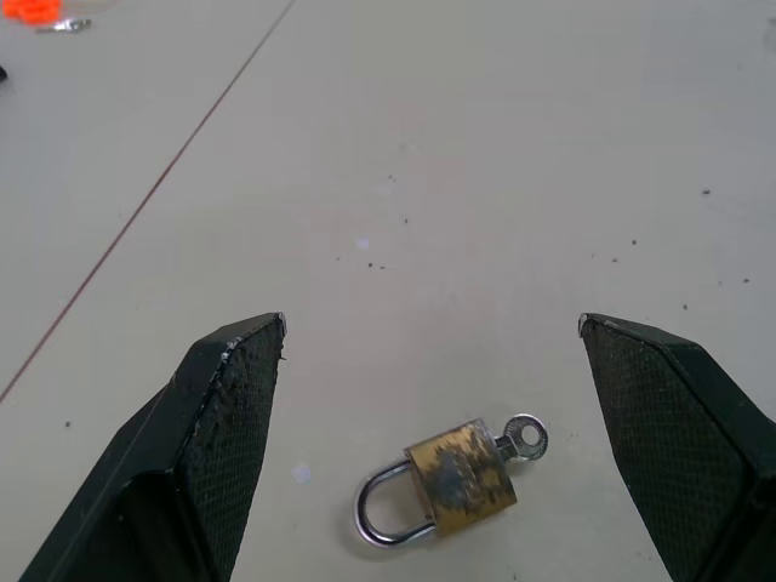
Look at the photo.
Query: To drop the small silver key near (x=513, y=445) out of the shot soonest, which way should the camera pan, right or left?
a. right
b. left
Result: b
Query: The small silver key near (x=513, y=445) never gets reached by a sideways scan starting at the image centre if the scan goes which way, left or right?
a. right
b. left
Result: b
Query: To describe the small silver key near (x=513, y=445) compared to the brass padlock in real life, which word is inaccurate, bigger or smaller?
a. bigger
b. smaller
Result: a
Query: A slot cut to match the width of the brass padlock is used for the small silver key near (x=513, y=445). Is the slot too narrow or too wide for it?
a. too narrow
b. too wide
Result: b
